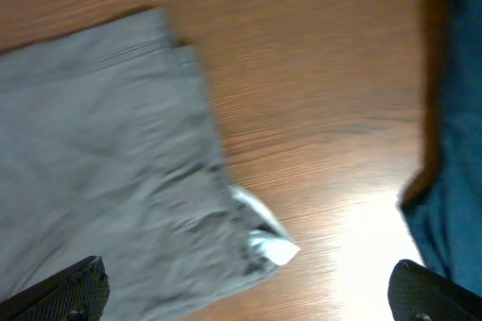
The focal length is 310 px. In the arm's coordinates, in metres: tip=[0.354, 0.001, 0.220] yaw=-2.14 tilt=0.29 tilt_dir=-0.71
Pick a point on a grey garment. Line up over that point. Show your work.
Grey garment: pixel (87, 174)
Where the gripper would land: (239, 163)
Gap right in the image ~ -0.161 m
Gap up in the image ~ -0.013 m
Image right, in the arm's axes = (cos(yaw), sin(yaw)) = (cos(-2.14), sin(-2.14)) = (-0.539, -0.842)
Image up, in the arm's axes = (-sin(yaw), cos(yaw)) = (0.842, -0.539)
Move = gap right * image right + gap up * image up = -0.161 * (-0.539, -0.842) + (-0.013) * (0.842, -0.539) = (0.076, 0.143) m
Target = tip + move = (0.354, 0.001) + (0.076, 0.143) = (0.430, 0.144) m
Length of the move = sqrt(0.076**2 + 0.143**2) = 0.162 m
Lined up to begin with (within 0.02 m)? 0.162 >= 0.02, so no
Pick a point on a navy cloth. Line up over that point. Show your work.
Navy cloth: pixel (480, 219)
Where the gripper would land: (239, 163)
Gap right in the image ~ 0.251 m
Gap up in the image ~ -0.055 m
Image right, in the arm's axes = (cos(yaw), sin(yaw)) = (cos(-2.14), sin(-2.14)) = (-0.539, -0.842)
Image up, in the arm's axes = (-sin(yaw), cos(yaw)) = (0.842, -0.539)
Move = gap right * image right + gap up * image up = 0.251 * (-0.539, -0.842) + (-0.055) * (0.842, -0.539) = (-0.182, -0.182) m
Target = tip + move = (0.354, 0.001) + (-0.182, -0.182) = (0.172, -0.181) m
Length of the move = sqrt((-0.182)**2 + (-0.182)**2) = 0.257 m
Lined up to begin with (within 0.02 m)? 0.257 >= 0.02, so no
